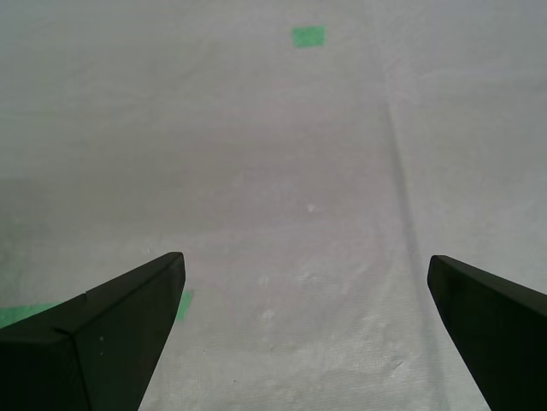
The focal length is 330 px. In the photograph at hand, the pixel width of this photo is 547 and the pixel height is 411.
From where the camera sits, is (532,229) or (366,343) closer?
(366,343)

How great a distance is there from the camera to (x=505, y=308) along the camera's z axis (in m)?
0.075

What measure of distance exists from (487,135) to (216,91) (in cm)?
22.5

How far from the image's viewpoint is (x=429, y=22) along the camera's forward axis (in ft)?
0.961

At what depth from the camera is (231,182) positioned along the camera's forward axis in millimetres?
248

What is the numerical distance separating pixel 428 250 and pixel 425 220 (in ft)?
0.074

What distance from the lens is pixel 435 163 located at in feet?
0.855

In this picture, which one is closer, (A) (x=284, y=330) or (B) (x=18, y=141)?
(A) (x=284, y=330)

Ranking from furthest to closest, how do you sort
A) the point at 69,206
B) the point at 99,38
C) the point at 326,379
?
the point at 99,38 > the point at 69,206 > the point at 326,379

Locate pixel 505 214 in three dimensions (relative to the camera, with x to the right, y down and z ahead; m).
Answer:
(0.176, 0.005, 0.255)

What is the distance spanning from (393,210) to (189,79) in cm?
19.2

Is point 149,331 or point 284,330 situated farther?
point 284,330

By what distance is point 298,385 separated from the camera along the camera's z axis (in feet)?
0.708

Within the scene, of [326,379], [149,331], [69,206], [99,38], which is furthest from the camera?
[99,38]

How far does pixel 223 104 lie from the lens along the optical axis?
26.3cm

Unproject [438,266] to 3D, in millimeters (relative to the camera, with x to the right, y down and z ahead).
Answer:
(49, 18, 101)

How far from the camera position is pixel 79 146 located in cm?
24.9

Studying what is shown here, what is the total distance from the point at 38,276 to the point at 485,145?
0.351m

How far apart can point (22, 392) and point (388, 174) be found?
24.7cm

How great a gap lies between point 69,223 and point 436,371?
277 mm

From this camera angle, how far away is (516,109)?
10.89 inches

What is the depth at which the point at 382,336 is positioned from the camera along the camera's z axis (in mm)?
226

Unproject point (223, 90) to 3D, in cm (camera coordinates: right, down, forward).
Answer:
(-4.5, -9.4, 26.6)
